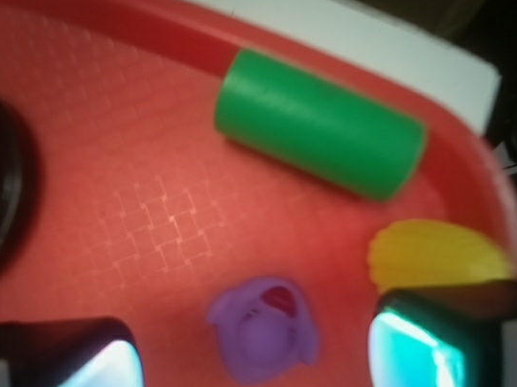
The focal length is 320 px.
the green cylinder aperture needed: 2.7 centimeters
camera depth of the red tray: 11.5 centimeters
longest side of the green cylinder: 6.2 centimeters
